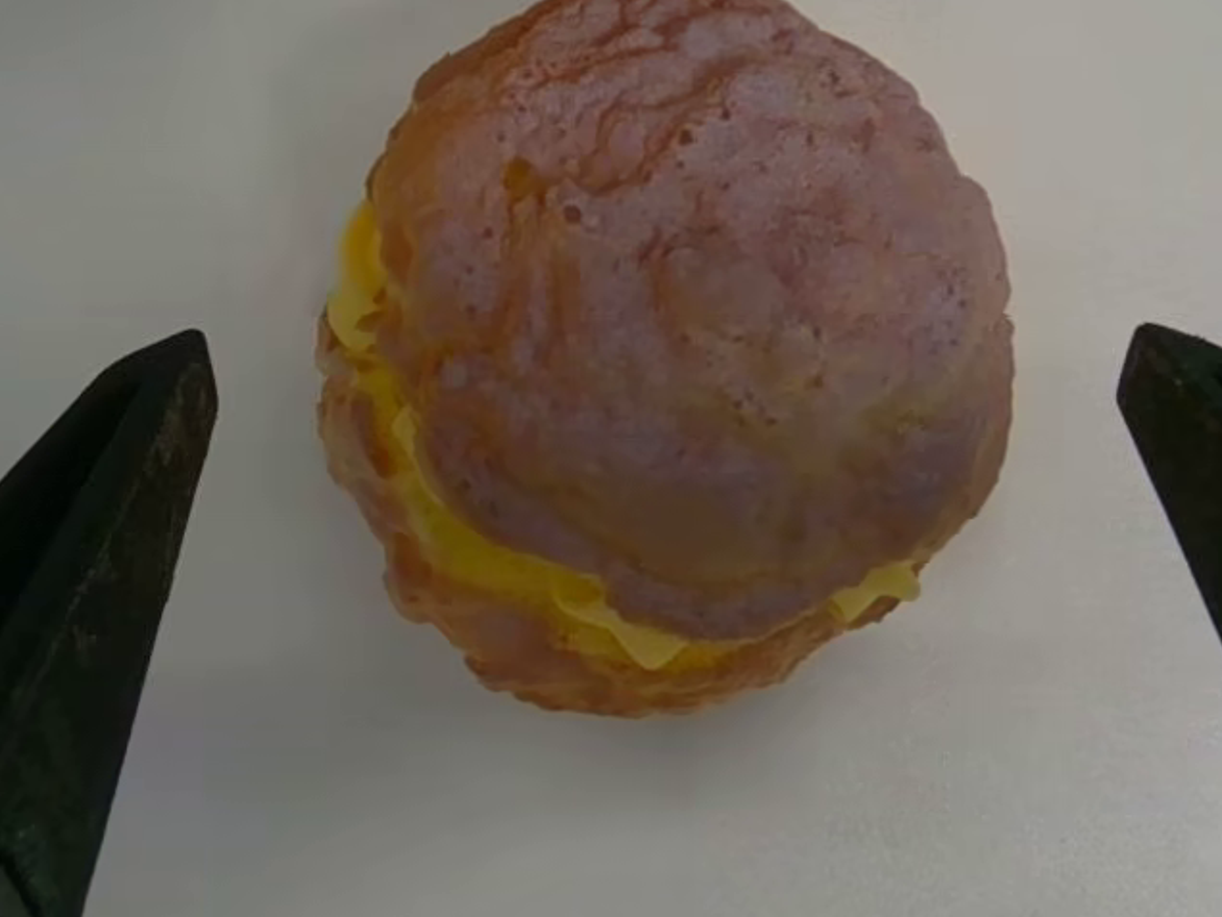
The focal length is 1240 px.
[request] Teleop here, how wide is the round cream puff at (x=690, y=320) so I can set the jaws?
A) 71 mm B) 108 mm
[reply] A)
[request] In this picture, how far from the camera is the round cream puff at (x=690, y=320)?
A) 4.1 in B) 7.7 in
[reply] A)
